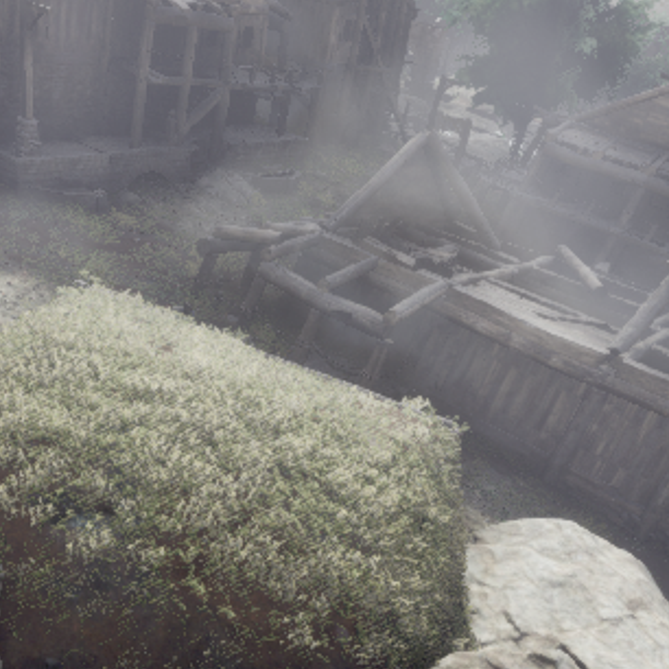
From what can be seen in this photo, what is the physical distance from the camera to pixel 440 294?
20158 millimetres

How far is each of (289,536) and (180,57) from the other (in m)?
26.9

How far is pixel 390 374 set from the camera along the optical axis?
21455 mm

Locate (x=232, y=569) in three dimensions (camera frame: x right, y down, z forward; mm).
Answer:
(-1337, 3090, 8744)

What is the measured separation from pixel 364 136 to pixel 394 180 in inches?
881

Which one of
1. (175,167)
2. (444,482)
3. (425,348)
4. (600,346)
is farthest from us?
(175,167)

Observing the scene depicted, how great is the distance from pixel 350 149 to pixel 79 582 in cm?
3757

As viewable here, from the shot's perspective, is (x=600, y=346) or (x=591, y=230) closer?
(x=600, y=346)

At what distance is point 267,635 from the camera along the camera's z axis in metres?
8.36

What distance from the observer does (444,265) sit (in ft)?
69.3

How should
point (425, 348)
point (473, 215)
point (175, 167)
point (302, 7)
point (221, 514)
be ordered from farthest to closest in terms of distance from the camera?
point (302, 7), point (175, 167), point (473, 215), point (425, 348), point (221, 514)

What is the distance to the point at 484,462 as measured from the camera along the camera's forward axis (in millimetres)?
18738

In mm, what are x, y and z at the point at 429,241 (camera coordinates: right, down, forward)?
(3083, -3023, 25723)

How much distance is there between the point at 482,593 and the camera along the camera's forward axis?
13.3 meters

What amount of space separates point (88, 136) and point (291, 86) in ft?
34.9

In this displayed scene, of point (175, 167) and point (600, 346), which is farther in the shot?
point (175, 167)

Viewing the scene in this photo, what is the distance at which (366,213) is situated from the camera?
24600 millimetres

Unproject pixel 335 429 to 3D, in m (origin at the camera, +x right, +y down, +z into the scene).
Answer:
(-0.03, 1.64, 11.79)

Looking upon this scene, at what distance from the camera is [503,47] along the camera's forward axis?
45681 mm

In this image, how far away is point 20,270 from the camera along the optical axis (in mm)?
20308

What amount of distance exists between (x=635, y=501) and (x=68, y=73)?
23986 mm

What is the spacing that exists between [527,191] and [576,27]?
11999 mm
